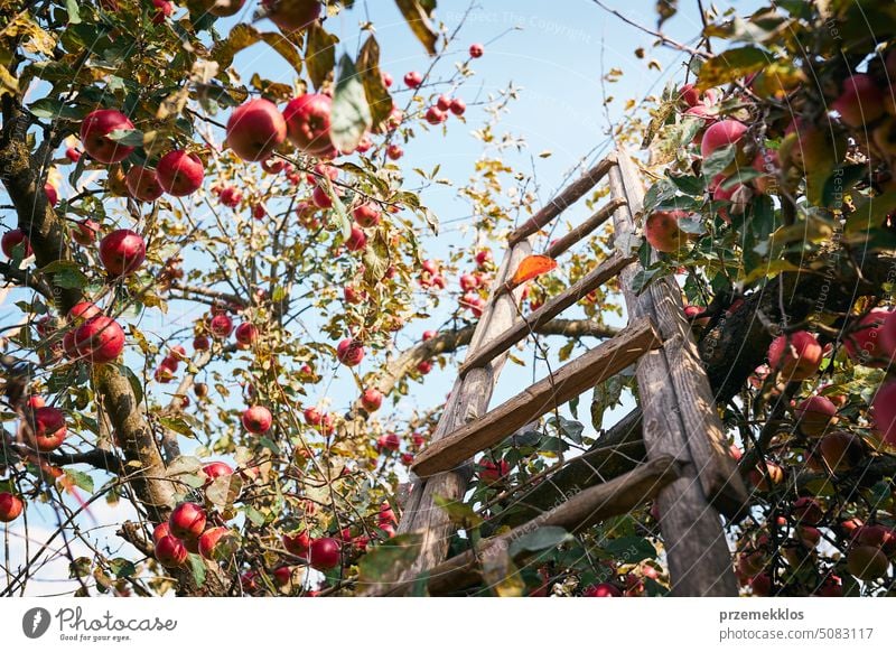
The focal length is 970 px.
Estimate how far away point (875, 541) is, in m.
1.39
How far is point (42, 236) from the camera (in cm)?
156.4
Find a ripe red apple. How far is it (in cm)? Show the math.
Pixel: (255, 130)
Edges: (240, 157), (272, 102)
Apparent size = √((272 − 240)² + (157 − 102)²) = 64 px
Real size ≈ 7.2 cm
Distance from the camera = focal length × real size ÷ apparent size = 970 × 7.2 ÷ 64 = 109.1 cm
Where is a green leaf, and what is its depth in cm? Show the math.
Pixel: (348, 108)
Edges: (348, 56), (348, 150)
Apparent size = 150 − 56 = 94 px
Real size ≈ 8.7 cm
Distance from the camera = focal length × real size ÷ apparent size = 970 × 8.7 ÷ 94 = 89.8 cm
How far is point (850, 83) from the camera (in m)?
0.93
